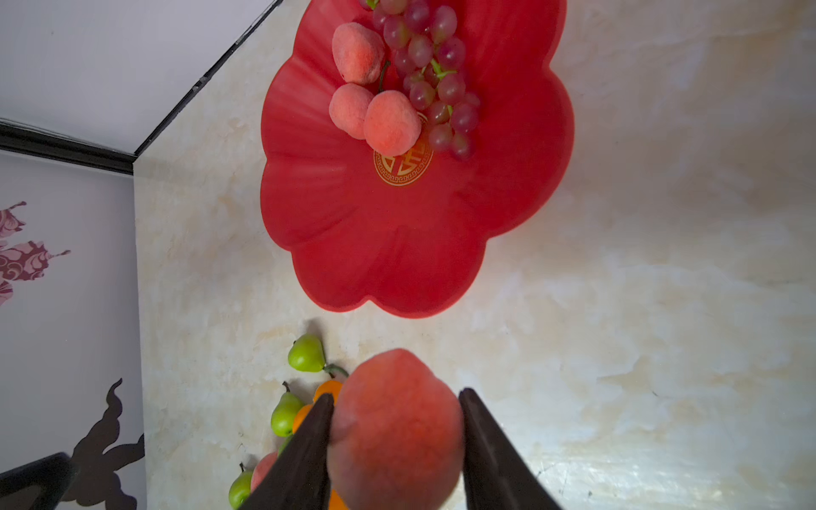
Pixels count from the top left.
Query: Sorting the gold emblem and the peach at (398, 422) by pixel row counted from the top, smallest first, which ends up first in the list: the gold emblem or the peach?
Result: the gold emblem
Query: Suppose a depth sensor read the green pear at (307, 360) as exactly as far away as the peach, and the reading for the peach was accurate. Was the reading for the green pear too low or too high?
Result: too low
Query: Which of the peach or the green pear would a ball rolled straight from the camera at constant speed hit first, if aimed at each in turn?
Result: the peach
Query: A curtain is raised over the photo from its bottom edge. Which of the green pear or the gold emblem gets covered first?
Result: the green pear
